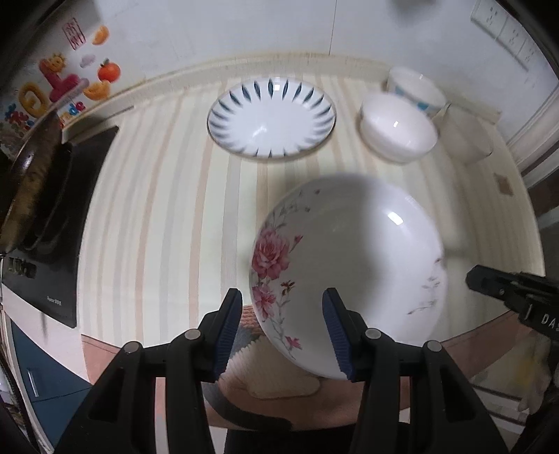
depth of the spot at pixel 218,357 (centimetres):
7.0
pixel of the table:
157,210
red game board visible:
no
the blue-streaked plate seen at 271,119 to the spot at pixel 354,262 dist (centimetres):
26.5
distance from camera to the plain white bowl seen at 398,127 (centimetres):
28.2
